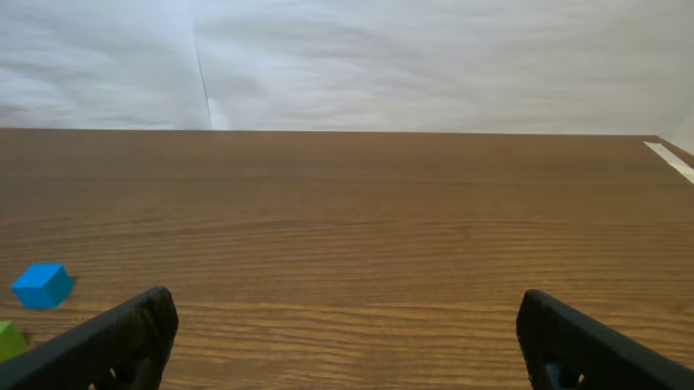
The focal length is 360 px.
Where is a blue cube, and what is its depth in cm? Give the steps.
Position in the image: (41, 287)
Opposite edges: (27, 269), (60, 302)
Apparent size = sqrt((60 - 27)**2 + (302 - 269)**2) = 47 px
Physical size ~ 4.0 cm
Depth = focal length * physical size / apparent size = 360 * 4.0 / 47 = 30.6 cm
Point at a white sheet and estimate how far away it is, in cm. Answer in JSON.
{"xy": [100, 69], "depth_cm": 58.0}
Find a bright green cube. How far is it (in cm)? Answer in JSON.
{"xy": [17, 340], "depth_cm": 26.5}
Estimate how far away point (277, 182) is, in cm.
49.0
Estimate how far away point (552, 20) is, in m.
0.53
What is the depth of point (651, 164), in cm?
55.3
